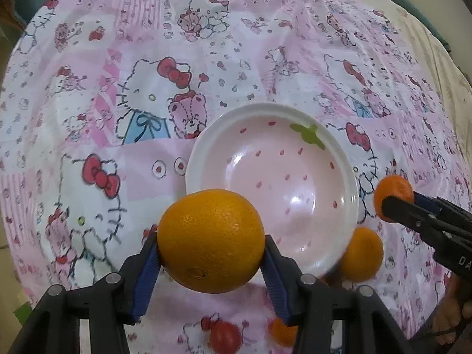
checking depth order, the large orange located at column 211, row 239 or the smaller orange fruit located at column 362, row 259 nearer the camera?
It's the large orange.
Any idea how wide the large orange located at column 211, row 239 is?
It measures about 53mm.
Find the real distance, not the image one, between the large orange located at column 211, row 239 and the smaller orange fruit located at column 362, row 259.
187mm
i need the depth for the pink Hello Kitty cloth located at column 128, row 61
It's 237mm away.
